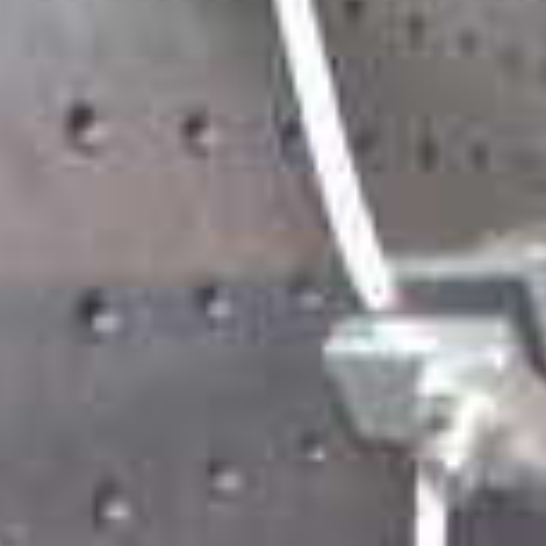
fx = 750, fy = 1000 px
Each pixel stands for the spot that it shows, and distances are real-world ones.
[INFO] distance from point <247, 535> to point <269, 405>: 2.0cm
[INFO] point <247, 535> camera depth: 14.3cm
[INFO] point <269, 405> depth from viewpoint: 14.9cm
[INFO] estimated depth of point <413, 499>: 17.8cm
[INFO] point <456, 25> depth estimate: 20.4cm
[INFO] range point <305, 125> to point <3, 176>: 6.8cm
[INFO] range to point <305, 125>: 16.0cm
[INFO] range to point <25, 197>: 11.6cm
